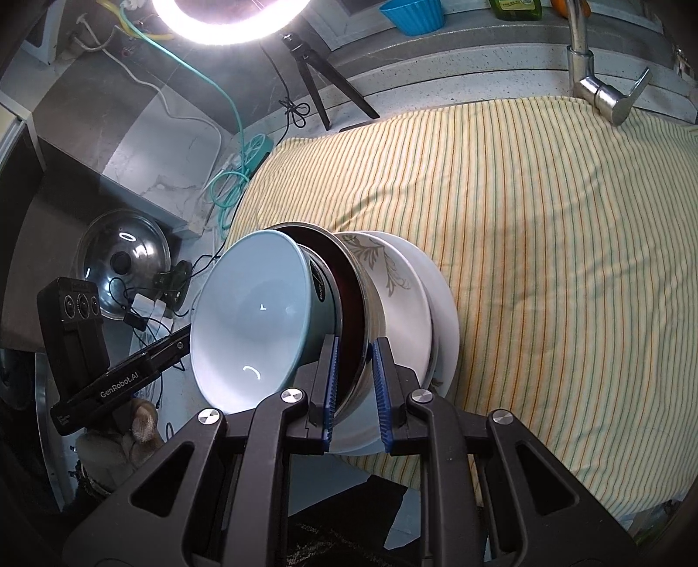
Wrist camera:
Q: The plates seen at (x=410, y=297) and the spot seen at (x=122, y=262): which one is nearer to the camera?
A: the plates
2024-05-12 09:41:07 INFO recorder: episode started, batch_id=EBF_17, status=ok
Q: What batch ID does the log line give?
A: The batch ID is EBF_17.
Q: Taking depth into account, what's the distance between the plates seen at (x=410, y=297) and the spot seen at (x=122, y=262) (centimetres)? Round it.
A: 71 cm
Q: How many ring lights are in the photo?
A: There is one ring light.
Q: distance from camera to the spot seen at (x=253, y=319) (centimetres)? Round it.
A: 16 cm
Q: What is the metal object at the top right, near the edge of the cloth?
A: A faucet
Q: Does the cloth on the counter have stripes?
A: Yes, the cloth is striped.
